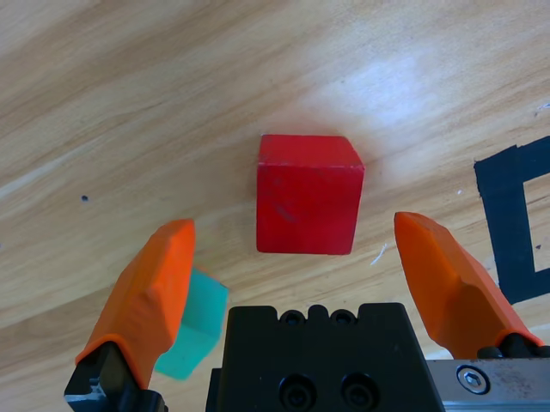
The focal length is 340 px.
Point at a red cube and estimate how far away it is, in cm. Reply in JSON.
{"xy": [310, 175], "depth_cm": 12.6}
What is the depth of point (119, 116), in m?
0.157
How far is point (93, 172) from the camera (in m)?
0.171
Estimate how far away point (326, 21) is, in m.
0.137
